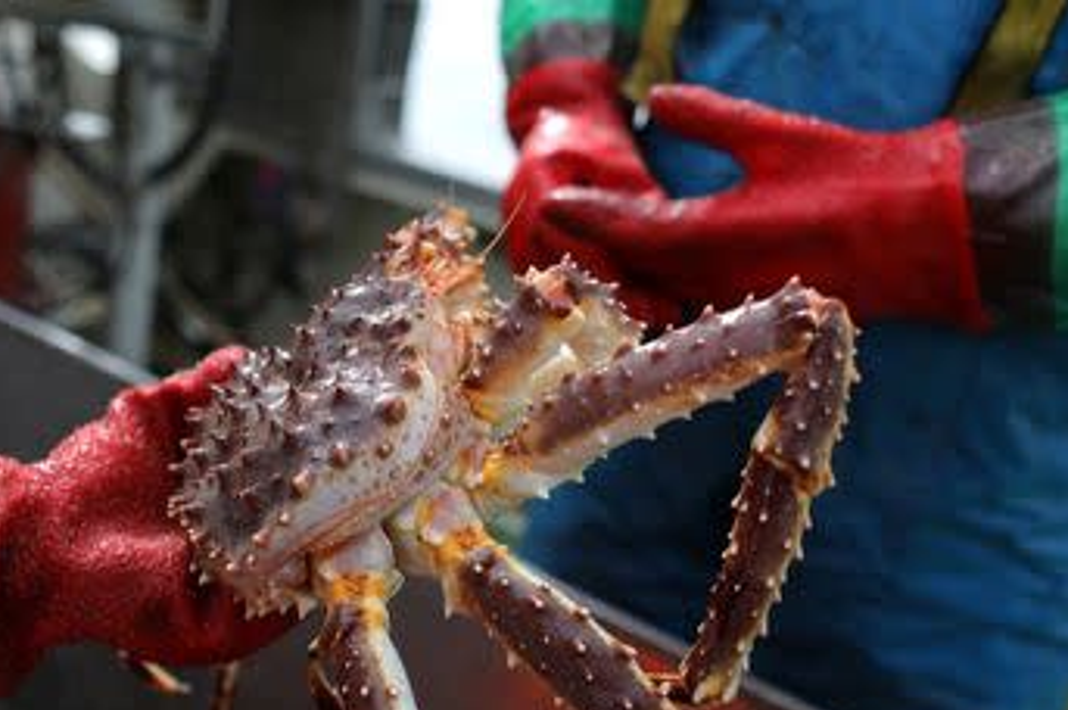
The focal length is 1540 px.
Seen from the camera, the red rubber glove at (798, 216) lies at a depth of 74 centimetres.
